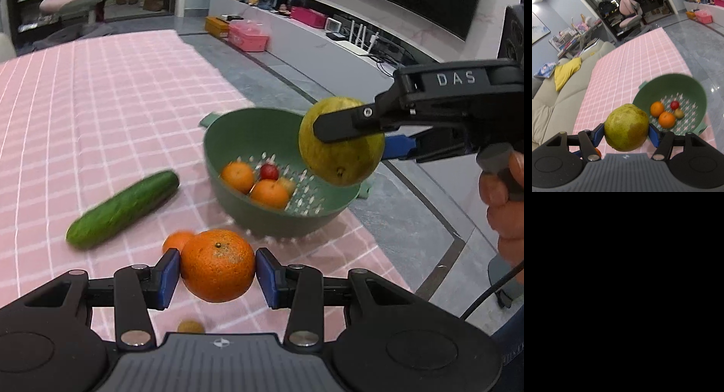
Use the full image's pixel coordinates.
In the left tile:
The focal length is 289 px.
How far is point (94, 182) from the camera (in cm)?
36.9
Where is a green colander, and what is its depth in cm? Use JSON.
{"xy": [242, 134], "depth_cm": 40.5}
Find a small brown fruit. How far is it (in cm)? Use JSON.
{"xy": [190, 326], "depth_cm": 24.6}
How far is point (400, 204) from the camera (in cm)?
101.8
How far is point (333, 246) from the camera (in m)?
0.346
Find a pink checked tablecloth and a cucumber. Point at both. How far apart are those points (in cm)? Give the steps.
Pink checked tablecloth: pixel (65, 115), depth ≈ 47.4 cm
Cucumber: pixel (123, 215), depth ≈ 30.8 cm
Gap in the image plane ≈ 24.9 cm
Depth gap = 47.4 − 30.8 = 16.6 cm
Distance = √(gap in the image plane² + depth gap²) = √(24.9² + 16.6²) = 29.9 cm
